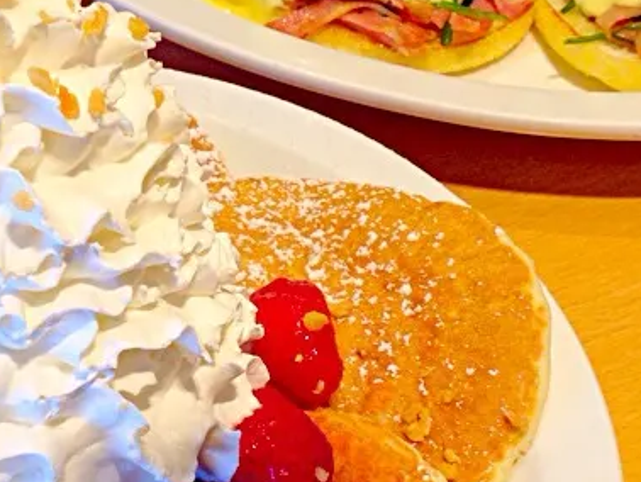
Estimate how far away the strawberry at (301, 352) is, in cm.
32.3
